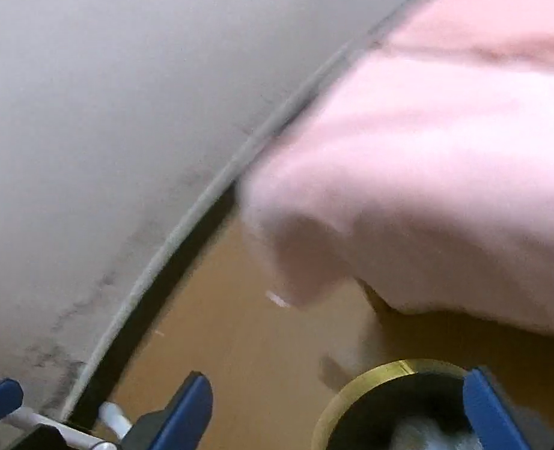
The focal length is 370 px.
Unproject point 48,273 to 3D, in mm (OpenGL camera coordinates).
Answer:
(-564, -91, -772)

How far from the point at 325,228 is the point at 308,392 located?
43.6 centimetres

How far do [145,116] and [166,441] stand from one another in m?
0.95

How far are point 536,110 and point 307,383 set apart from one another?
0.62 metres

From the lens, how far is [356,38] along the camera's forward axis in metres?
1.49

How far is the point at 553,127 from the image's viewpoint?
304mm

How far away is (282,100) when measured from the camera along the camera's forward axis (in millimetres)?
1260

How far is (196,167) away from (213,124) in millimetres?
140

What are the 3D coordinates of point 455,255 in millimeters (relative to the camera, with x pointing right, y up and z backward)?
(162, -24, -309)

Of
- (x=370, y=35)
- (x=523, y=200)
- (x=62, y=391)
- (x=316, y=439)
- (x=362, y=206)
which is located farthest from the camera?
(x=370, y=35)

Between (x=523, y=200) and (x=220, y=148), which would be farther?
(x=220, y=148)

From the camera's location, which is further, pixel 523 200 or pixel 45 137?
pixel 45 137

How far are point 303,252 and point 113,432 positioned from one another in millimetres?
784

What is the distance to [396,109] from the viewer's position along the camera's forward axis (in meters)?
0.41

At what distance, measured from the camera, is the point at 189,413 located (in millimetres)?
93

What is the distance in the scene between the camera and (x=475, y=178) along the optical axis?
28.5 cm

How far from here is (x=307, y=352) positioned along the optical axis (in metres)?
0.73

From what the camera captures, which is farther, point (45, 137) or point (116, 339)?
point (116, 339)

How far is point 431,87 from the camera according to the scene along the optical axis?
43.7cm

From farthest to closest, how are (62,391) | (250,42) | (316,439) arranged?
(250,42), (62,391), (316,439)

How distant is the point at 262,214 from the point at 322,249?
0.08 m

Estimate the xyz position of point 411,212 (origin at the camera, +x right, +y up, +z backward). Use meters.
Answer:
(0.118, 0.013, -0.311)

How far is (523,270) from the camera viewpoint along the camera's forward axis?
0.897 feet
